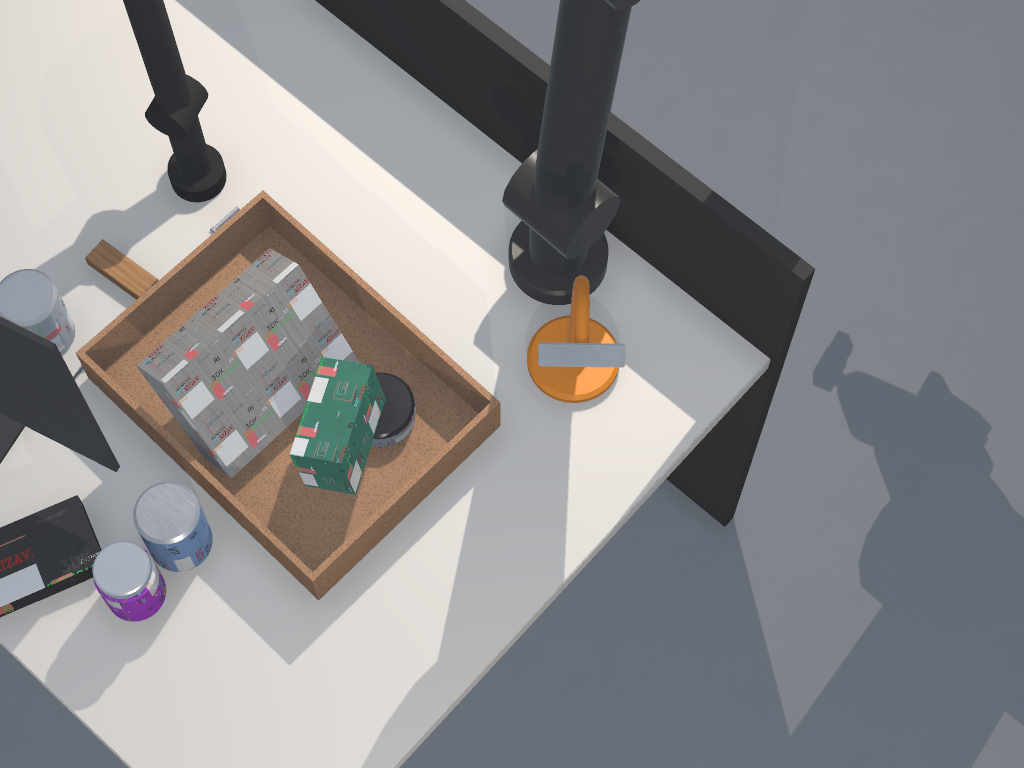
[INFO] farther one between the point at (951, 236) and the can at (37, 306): point at (951, 236)
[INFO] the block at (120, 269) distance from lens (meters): 2.36
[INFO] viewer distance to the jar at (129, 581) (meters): 2.13
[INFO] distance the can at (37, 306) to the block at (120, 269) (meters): 0.15
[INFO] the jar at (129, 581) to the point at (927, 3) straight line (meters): 1.81
